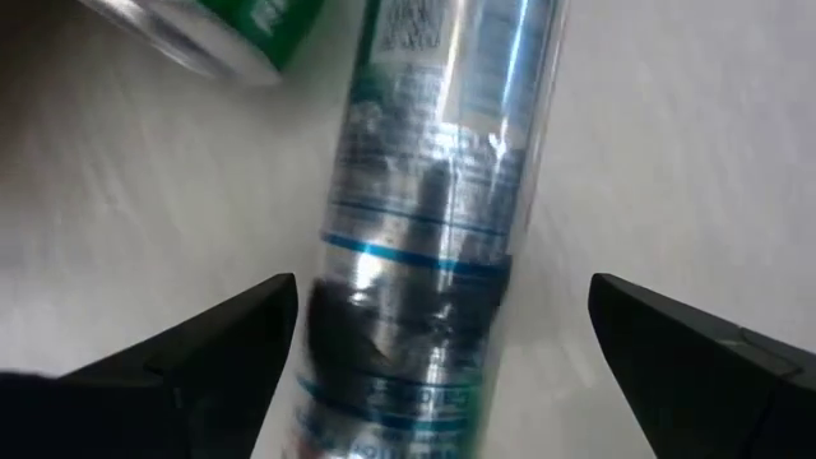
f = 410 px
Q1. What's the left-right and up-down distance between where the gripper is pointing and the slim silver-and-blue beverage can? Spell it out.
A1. One centimetre left, then three centimetres up.

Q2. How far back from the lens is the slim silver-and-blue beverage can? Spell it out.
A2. Nine centimetres.

